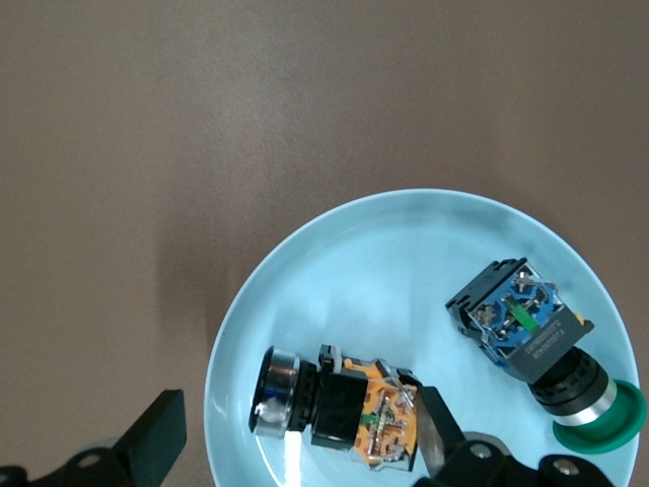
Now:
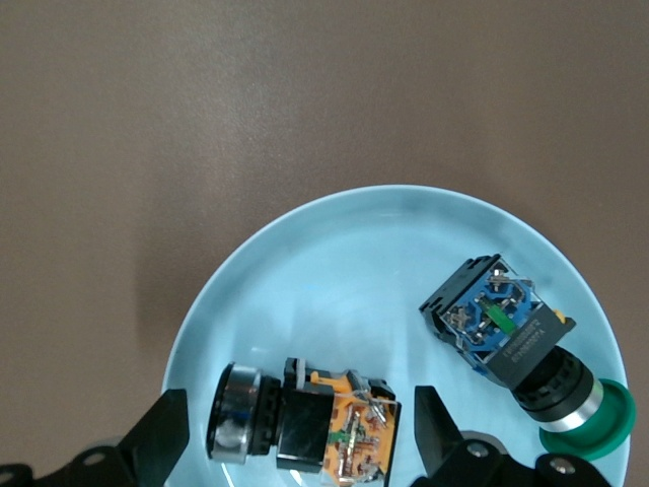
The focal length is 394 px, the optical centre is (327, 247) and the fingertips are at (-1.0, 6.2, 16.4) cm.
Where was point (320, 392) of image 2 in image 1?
[355, 377]
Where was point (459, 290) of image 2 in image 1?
[487, 290]
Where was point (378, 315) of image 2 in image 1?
[406, 309]
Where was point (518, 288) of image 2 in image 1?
[542, 290]
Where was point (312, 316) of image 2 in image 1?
[345, 307]
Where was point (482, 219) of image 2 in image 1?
[508, 224]
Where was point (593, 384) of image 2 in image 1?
[608, 383]
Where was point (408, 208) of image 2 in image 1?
[436, 211]
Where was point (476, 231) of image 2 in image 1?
[502, 235]
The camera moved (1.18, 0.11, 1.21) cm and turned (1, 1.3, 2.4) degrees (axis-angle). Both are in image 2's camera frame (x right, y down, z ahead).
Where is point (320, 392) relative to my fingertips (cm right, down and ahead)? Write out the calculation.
Same point in image 1: (355, 377)
Lens distortion: small
With the camera's turn undone = (355, 377) rotated by (-1, -1.3, -2.4) degrees = (352, 383)
Disparity in x = 352 − 320 = 32 px
Pixels from centre = 352 − 327 = 25 px
Depth = (focal length × move right − pixels from centre × move ahead) ÷ disparity = (394 × 1.18 − 25 × 1.21) ÷ 32 = (464.92 − 30.25) ÷ 32 = 434.67 ÷ 32 = 13.6 cm
Right of the camera = (x − centre x) × depth ÷ focal length = (320 − 327) × 13.6 ÷ 394 = -0.2 cm
Down from the camera = (y − centre y) × depth ÷ focal length = (392 − 247) × 13.6 ÷ 394 = 5.0 cm
From the fingertips = (right, down, depth) − fingertips = (-0.2, 5.0, 13.6) − (-1.0, 6.2, 16.4) = (0.8, -1.2, -2.8) cm
Would the fingertips close on that exact spot? maybe
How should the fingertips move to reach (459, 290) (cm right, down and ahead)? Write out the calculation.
Same point in image 1: (487, 290)
Lens distortion: small
With the camera's turn undone = (487, 290) rotated by (-1, -1.3, -2.4) degrees = (479, 290)
Disparity in x = 479 − 459 = 20 px
Pixels from centre = 479 − 327 = 152 px
Depth = (focal length × move right − pixels from centre × move ahead) ÷ disparity = (394 × 1.18 − 152 × 1.21) ÷ 20 = (464.92 − 183.92) ÷ 20 = 281 ÷ 20 = 14.1 cm
Right of the camera = (x − centre x) × depth ÷ focal length = (459 − 327) × 14.1 ÷ 394 = 4.7 cm
Down from the camera = (y − centre y) × depth ÷ focal length = (290 − 247) × 14.1 ÷ 394 = 1.5 cm
From the fingertips = (right, down, depth) − fingertips = (4.7, 1.5, 14.1) − (-1.0, 6.2, 16.4) = (5.7, -4.7, -2.3) cm
Would the fingertips close on that exact spot? no
